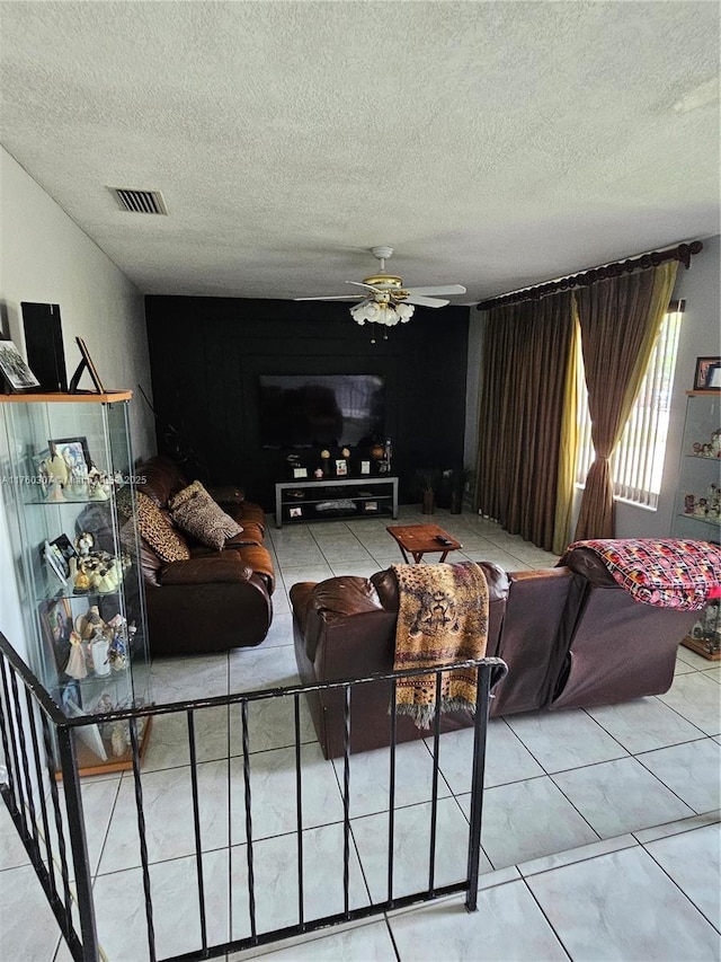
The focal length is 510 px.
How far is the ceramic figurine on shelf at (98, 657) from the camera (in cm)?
221.1
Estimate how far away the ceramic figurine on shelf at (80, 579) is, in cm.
214.5
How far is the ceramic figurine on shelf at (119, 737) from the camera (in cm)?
223.5
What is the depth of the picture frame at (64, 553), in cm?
213.9
